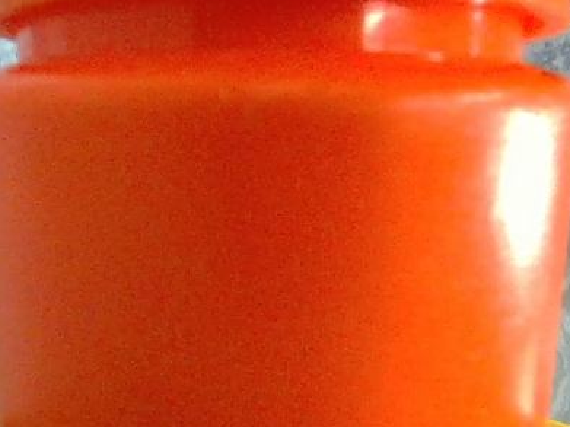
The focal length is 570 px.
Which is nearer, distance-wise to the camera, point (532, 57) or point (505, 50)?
point (505, 50)

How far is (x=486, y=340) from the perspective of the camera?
50 millimetres

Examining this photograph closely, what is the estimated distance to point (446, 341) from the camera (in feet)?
0.16

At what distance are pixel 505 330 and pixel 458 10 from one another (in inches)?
1.09

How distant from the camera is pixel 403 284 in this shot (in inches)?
1.82

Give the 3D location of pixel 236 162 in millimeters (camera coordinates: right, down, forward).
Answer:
(-4, -4, 43)

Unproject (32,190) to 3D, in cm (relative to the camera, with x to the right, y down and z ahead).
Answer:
(-2.0, -0.2, 4.5)

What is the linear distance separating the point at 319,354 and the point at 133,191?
20mm

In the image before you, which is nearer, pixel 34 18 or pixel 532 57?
pixel 34 18

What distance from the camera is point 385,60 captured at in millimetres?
46

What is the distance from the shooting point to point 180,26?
45 millimetres

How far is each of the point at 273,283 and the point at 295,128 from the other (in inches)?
0.48

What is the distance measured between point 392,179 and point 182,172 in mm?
16

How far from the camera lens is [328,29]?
0.05 meters

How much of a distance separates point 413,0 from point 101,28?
2.5cm

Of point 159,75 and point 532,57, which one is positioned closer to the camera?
point 159,75

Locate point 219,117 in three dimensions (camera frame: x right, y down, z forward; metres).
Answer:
(-0.005, -0.007, 0.042)

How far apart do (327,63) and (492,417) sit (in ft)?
0.11

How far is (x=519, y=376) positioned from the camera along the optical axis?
5.3cm

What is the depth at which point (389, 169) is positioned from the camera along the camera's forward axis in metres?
0.04

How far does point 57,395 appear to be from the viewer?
0.05 meters
